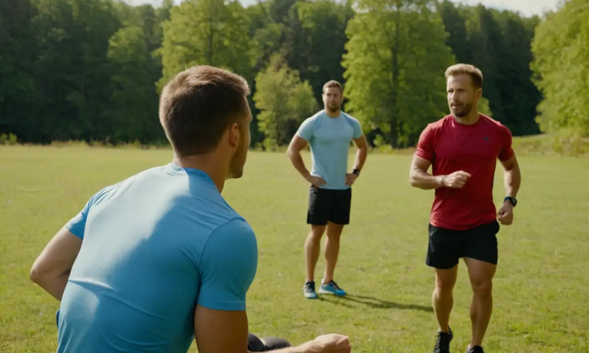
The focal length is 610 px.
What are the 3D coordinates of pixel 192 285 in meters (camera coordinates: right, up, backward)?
(-0.35, -0.37, -2.08)

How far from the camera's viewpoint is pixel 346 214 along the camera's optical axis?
25.5ft

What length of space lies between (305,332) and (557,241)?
6.99 metres

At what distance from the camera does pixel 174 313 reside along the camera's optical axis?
6.88 ft

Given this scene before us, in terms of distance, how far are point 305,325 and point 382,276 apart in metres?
2.48

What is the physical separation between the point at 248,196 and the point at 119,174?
7006mm

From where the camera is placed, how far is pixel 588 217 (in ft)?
46.1

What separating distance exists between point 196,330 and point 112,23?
245 feet

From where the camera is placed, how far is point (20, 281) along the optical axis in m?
7.82

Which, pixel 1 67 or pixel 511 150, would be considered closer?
pixel 511 150

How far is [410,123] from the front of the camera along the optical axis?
5541cm

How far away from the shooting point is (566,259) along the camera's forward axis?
9820 millimetres

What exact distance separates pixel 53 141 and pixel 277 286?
51120 millimetres

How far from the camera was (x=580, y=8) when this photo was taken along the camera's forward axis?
47.6 m

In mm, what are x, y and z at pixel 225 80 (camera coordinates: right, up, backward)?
(-258, 362, -2283)

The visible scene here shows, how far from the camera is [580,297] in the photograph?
7.62 metres

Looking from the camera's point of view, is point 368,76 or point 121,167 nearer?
point 121,167

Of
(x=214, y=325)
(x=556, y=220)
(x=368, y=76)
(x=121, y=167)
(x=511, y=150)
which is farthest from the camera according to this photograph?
(x=368, y=76)

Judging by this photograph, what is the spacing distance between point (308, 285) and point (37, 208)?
900cm

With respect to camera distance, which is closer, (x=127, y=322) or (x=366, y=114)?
(x=127, y=322)

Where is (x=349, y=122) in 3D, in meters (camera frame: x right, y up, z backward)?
(0.73, 0.72, -8.02)

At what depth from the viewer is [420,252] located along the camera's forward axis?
10.3 m

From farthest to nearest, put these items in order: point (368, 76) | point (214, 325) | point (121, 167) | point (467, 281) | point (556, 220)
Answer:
point (368, 76) → point (121, 167) → point (556, 220) → point (467, 281) → point (214, 325)
